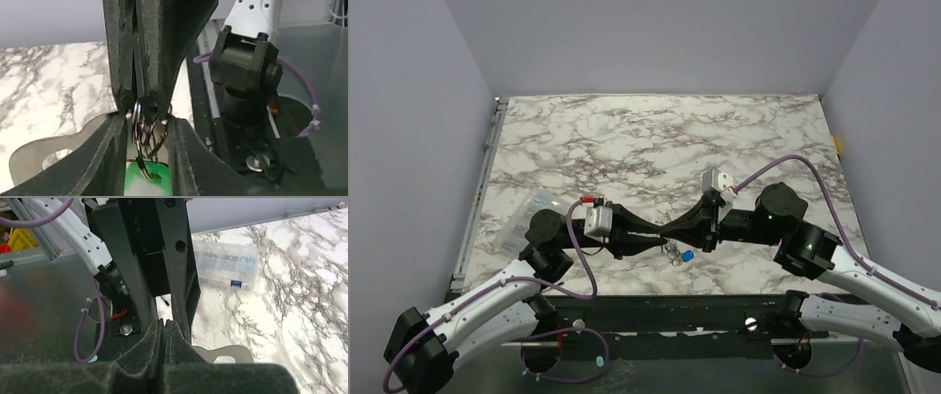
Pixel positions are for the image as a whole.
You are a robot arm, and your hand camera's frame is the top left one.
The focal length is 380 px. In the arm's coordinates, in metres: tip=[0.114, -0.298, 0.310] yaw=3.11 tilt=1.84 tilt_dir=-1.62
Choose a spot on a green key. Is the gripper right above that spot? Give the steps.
Green key: pixel (144, 193)
Going straight down, the gripper lands at: (147, 127)
Error right in the picture: about -0.004 m
Error up in the picture: about -0.015 m
Picture right, in the arm's axes = (cos(yaw), sin(yaw)) = (cos(3.11), sin(3.11)) = (-1.000, 0.032)
Picture up, in the arm's axes = (-sin(yaw), cos(yaw)) = (-0.032, -1.000)
Move = error right * picture right + error up * picture up = -0.004 * (-1.000, 0.032) + (-0.015) * (-0.032, -1.000) = (0.004, 0.015) m
New position = tip + move = (0.114, -0.298) + (0.004, 0.015) = (0.118, -0.283) m
Distance to move = sqrt(0.004^2 + 0.015^2) = 0.016 m
Lined up (within 0.02 m)? 0.016 < 0.02, so yes
